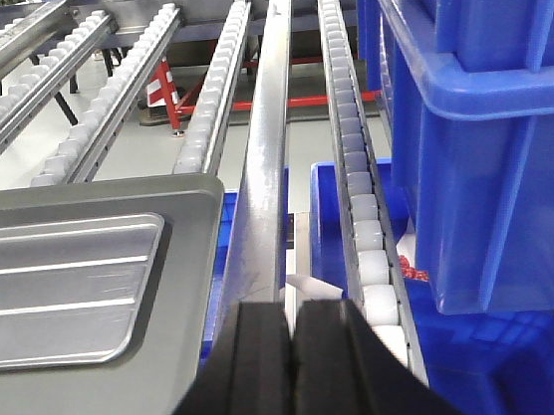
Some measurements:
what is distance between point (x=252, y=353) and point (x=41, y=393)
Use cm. 27.5 centimeters.
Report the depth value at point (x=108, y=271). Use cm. 38.7 centimeters.
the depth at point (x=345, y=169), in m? 0.497 meters.
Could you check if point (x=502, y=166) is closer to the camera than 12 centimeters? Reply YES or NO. NO.
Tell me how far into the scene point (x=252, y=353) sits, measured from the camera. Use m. 0.091 meters.
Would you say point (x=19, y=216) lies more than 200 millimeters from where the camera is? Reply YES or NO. YES.
